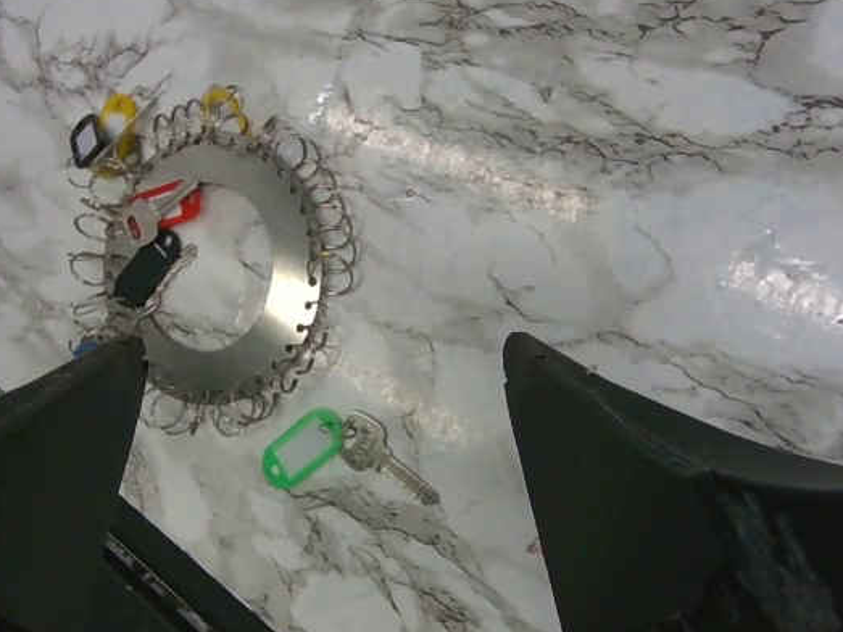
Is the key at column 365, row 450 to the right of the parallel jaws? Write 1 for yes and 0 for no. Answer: 1
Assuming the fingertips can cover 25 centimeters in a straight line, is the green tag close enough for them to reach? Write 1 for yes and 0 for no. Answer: 1
